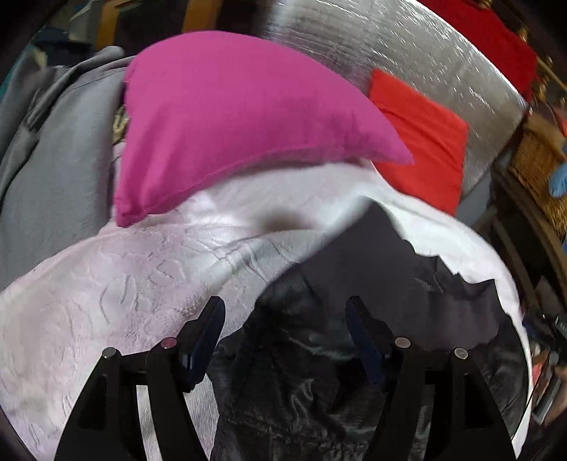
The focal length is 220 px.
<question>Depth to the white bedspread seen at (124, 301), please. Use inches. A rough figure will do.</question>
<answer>7in</answer>
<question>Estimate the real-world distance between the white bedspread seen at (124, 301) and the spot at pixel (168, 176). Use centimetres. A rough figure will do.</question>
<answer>13cm</answer>
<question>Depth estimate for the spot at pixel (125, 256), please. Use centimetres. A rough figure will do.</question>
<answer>20cm</answer>
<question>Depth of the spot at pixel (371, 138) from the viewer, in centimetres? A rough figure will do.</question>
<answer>22cm</answer>
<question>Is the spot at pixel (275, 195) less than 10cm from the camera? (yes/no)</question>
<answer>no</answer>
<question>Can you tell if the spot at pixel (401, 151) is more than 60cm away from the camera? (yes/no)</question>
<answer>no</answer>
